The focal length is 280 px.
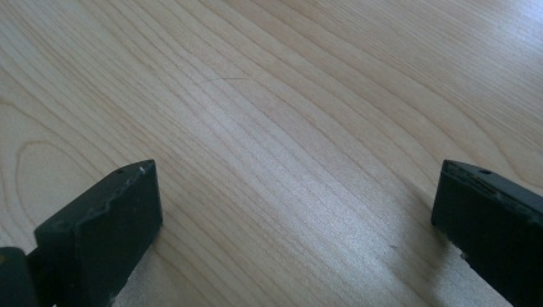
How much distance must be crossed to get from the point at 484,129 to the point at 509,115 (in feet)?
0.04

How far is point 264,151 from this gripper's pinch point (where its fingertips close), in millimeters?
14

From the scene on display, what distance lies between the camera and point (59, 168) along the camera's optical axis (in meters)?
0.11

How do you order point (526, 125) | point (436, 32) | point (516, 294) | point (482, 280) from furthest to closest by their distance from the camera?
point (436, 32) > point (526, 125) > point (482, 280) > point (516, 294)

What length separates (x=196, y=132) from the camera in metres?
0.11

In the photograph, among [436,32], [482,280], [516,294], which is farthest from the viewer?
[436,32]

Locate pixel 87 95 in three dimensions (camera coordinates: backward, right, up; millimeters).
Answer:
(-120, -80, 25)

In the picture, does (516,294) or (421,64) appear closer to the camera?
(516,294)

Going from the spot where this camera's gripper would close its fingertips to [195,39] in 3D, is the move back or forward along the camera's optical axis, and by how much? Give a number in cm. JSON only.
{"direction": "forward", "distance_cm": 2.2}

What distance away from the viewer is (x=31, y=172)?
0.10 m

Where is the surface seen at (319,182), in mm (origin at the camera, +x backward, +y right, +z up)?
(-103, 18, -11)

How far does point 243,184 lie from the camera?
10.2cm

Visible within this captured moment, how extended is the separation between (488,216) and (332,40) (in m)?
0.10

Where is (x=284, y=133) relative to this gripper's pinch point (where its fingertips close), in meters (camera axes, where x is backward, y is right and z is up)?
(0.001, -0.003, 0.014)

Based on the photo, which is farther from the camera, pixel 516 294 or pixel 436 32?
pixel 436 32

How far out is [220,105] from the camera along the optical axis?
0.385ft

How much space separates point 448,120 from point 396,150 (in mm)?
28

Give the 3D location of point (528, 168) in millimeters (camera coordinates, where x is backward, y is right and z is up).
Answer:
(-104, 97, -6)

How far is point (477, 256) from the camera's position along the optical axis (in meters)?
0.07

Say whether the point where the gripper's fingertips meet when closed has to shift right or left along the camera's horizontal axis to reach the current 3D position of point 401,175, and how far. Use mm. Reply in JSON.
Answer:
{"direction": "right", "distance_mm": 40}

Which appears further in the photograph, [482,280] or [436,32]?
[436,32]

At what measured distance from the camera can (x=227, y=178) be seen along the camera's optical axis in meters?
0.10

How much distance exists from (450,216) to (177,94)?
10.9cm

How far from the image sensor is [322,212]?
9.8cm

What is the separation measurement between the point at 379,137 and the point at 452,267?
0.167 ft

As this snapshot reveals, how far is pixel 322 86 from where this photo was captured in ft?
0.40

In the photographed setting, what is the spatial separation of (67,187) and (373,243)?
112 millimetres
